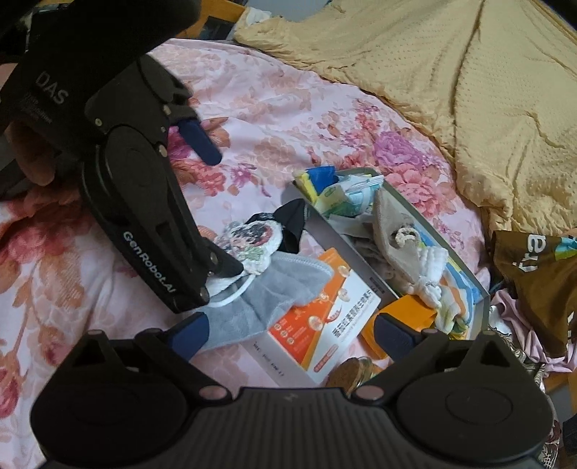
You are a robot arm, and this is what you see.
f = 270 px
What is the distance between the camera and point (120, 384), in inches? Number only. 2.0
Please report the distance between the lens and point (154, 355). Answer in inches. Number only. 2.7
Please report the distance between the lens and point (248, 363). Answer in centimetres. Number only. 20.2
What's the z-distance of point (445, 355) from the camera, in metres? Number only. 0.073
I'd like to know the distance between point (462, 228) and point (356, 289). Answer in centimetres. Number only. 44.1
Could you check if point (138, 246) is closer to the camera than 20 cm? Yes
